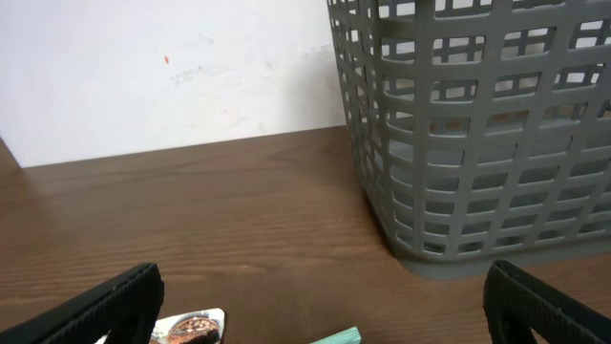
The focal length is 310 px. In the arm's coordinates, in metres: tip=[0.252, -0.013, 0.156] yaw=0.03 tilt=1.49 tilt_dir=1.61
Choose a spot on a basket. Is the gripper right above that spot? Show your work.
Basket: at (475, 75)
Spot straight below the gripper: below the picture
Error right in the picture ≈ 0.095 m
Error up in the picture ≈ 0.104 m
Picture right, in the arm's axes = (cos(yaw), sin(yaw)) = (cos(0.03), sin(0.03)) = (1.000, 0.030)
Picture up, in the arm's axes = (-sin(yaw), cos(yaw)) = (-0.030, 1.000)
Move = error right × picture right + error up × picture up = 0.095 × (1.000, 0.030) + 0.104 × (-0.030, 1.000) = (0.092, 0.107) m
New position = tip + move = (0.252, -0.013) + (0.092, 0.107) = (0.344, 0.094) m
Length of the move = √(0.092² + 0.107²) = 0.141 m
Lined up (within 0.02 m)? 0.141 ≥ 0.02, so no
